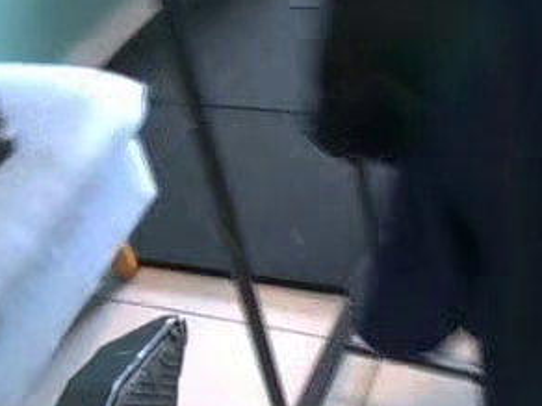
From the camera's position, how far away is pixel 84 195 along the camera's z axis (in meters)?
0.983

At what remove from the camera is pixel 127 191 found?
1.103 meters

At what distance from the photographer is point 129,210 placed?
3.702ft

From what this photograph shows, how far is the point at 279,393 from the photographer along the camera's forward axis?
0.749 m

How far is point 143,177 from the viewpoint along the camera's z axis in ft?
3.761

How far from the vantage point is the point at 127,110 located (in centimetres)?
103.8
